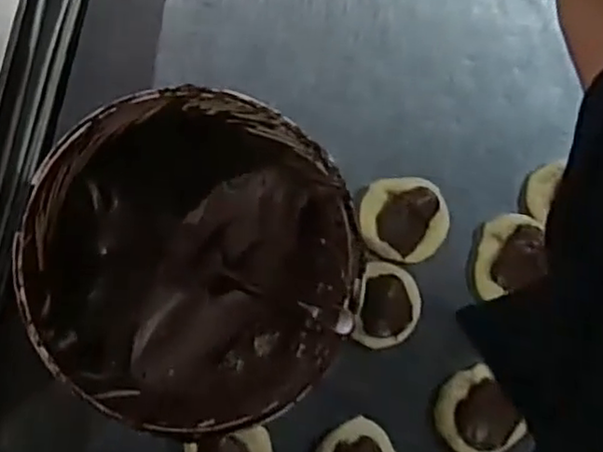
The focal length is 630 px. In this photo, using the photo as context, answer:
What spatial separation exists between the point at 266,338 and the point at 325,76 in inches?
10.12

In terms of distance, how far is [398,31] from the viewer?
2.025ft

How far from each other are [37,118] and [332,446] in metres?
0.382

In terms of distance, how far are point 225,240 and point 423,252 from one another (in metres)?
0.211

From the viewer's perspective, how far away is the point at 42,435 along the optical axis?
21.83 inches

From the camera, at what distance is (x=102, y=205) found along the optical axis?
18.93 inches

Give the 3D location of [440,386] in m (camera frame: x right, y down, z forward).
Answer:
(0.112, 0.132, 0.615)

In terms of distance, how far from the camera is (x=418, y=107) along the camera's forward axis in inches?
24.75

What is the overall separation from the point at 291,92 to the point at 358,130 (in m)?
0.073

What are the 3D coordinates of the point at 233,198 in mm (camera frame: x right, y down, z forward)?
(-52, -22, 479)

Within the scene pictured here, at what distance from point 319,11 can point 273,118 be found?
0.706 feet

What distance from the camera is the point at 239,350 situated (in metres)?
0.478

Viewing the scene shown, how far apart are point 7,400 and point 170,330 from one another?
184mm

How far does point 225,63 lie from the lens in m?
0.572

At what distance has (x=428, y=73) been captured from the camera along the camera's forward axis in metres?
0.626

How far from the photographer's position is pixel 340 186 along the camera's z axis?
44.0 centimetres

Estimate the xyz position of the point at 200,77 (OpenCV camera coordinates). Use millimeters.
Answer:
(-92, -137, 569)

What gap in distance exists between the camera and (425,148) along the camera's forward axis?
2.076 ft
